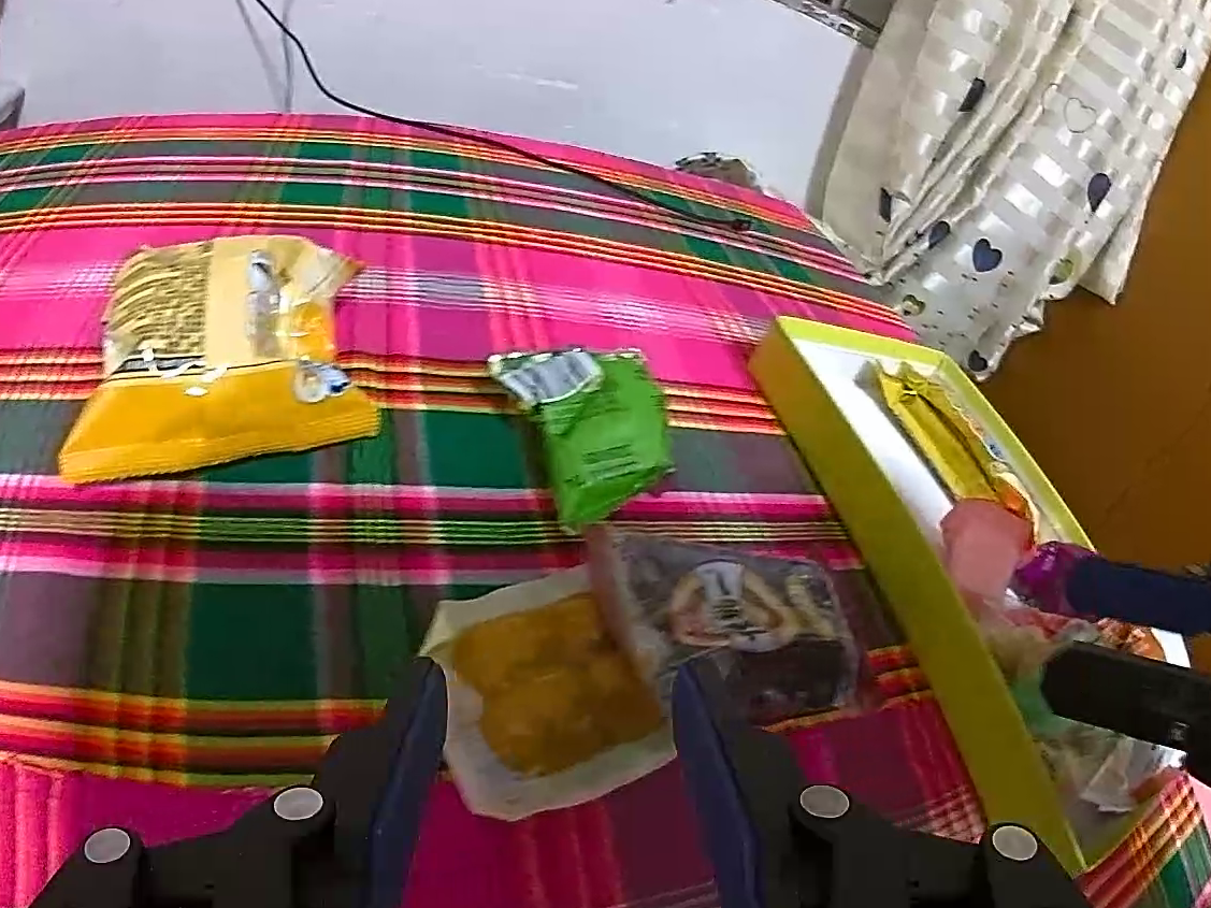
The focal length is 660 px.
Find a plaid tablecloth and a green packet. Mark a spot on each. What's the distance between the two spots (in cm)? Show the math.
Plaid tablecloth: pixel (22, 562), depth ≈ 15.2 cm
Green packet: pixel (596, 433), depth ≈ 21.3 cm
Offset across the image ≈ 18.0 cm
Depth offset = 21.3 − 15.2 = 6.1 cm
Total distance = √(offset across the image² + depth offset²) = √(18.0² + 6.1²) = 19.0 cm
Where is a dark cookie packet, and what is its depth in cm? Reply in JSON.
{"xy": [741, 627], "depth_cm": 18.3}
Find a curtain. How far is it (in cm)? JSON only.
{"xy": [1042, 89], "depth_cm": 52.1}
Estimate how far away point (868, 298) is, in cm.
47.2
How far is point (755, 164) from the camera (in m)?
0.739
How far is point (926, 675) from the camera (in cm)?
22.0
